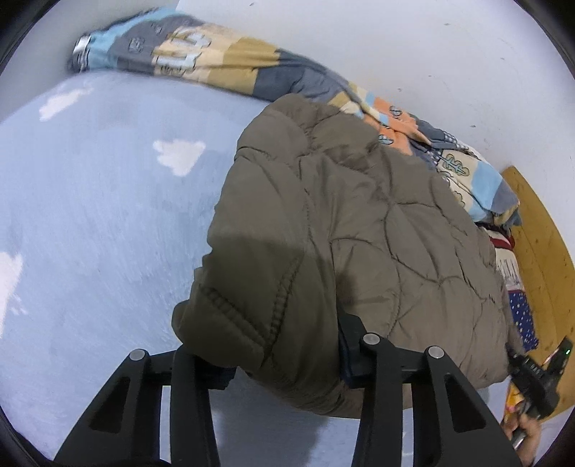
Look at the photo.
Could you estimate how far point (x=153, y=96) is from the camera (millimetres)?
approx. 312 millimetres
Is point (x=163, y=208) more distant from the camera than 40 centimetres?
no
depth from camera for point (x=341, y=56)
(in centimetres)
approx. 65.3 centimetres
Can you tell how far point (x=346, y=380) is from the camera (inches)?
approx. 2.4 inches
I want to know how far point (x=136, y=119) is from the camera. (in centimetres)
approx. 26.0 centimetres
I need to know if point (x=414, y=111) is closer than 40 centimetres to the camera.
no
